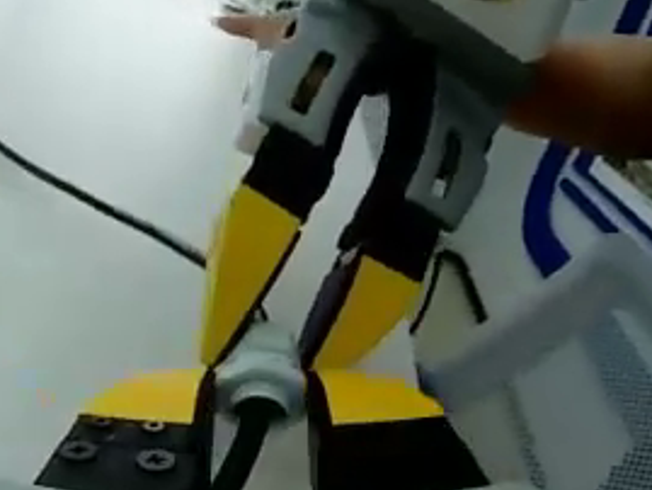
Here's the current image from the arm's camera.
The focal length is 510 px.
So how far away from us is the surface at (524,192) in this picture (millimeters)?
2418 millimeters.
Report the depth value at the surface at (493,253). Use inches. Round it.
99 inches.
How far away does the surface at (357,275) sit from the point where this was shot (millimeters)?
144 millimeters.
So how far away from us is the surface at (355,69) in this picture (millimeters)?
161 millimeters.
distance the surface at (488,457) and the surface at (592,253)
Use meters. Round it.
0.14 meters.
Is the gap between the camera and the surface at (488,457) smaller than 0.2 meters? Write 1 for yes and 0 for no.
0
